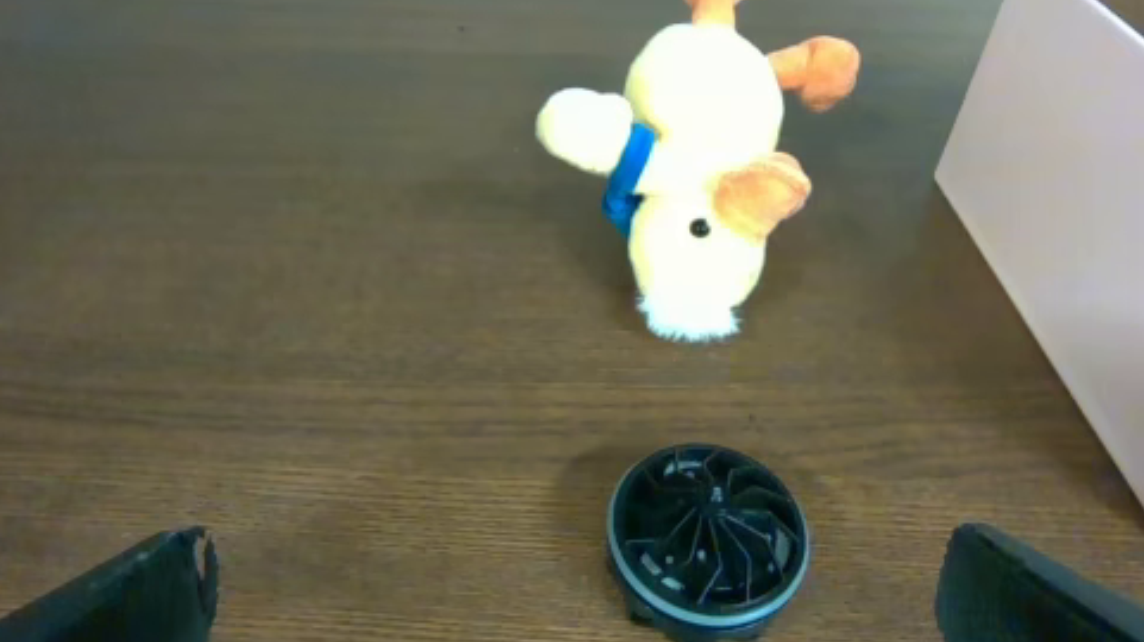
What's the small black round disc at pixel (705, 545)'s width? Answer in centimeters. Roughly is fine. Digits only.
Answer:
5
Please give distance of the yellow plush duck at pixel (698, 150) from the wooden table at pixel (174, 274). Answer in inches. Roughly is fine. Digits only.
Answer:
8
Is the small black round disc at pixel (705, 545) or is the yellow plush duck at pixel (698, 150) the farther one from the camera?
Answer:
yellow plush duck
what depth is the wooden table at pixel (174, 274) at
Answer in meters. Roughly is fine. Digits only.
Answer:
0.30
